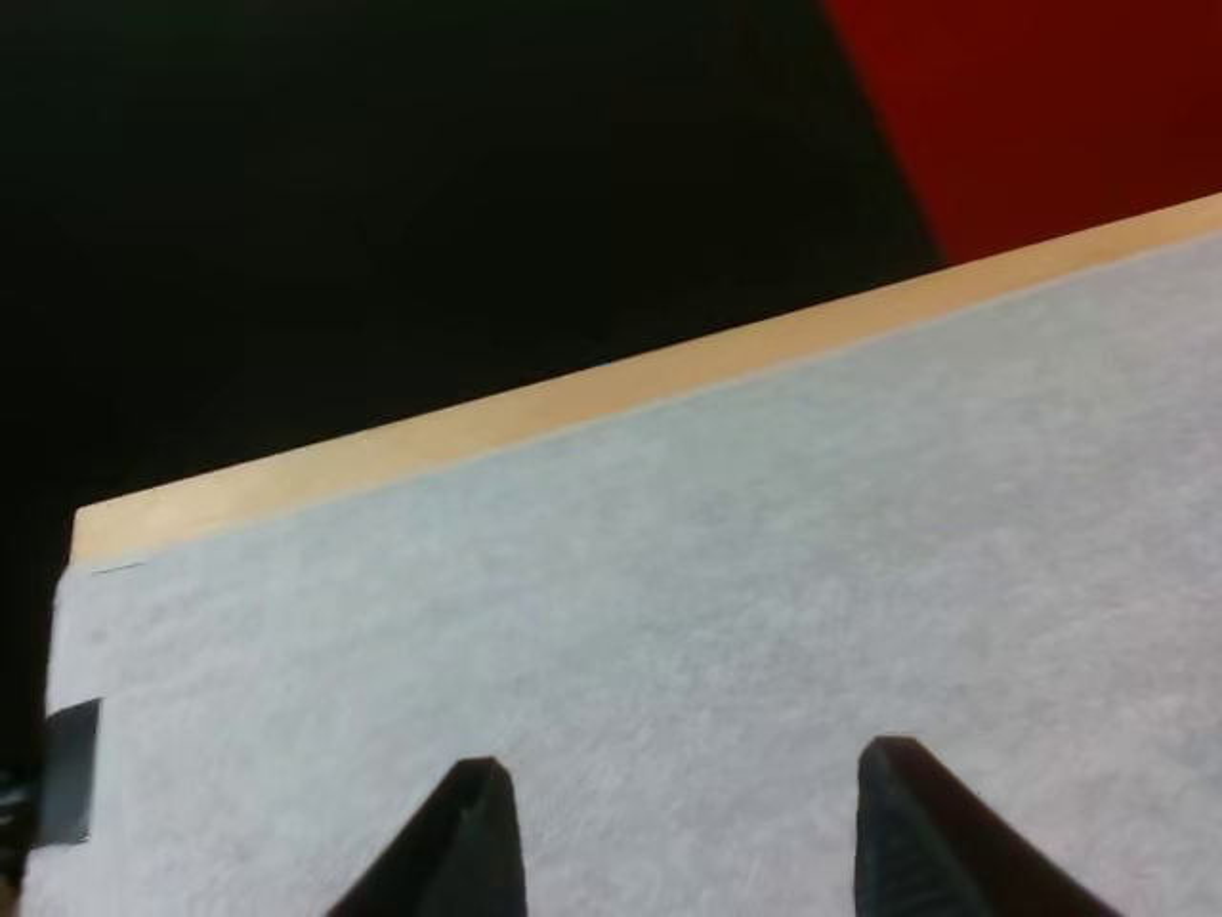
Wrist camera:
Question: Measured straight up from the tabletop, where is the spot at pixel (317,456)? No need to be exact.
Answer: Roughly 0 cm.

